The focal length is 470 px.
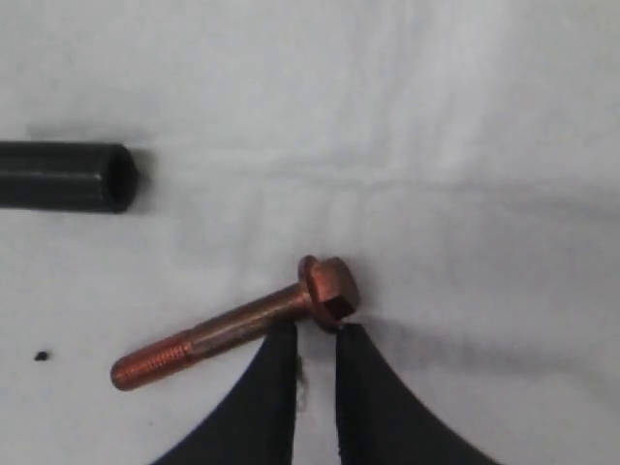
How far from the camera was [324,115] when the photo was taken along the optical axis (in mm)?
126

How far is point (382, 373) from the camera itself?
87 millimetres

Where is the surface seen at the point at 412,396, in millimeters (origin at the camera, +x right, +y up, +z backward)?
(16, -31, -81)

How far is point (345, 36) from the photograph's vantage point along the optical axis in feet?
0.402

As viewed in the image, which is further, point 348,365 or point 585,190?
point 585,190

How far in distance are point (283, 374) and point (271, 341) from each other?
0.037ft

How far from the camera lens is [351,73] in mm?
124

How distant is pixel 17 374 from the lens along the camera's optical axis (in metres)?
0.146

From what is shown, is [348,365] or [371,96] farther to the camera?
[371,96]

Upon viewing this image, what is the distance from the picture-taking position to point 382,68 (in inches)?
4.84

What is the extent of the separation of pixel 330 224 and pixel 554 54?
0.230 feet

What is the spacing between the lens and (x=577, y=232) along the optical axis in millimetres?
124

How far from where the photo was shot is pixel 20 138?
0.135 m

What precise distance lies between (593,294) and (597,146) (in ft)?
0.126

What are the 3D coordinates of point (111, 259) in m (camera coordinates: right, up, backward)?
(-0.059, -0.014, -0.137)

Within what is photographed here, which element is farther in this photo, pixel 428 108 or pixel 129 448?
pixel 129 448

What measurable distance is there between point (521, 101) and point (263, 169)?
69 mm
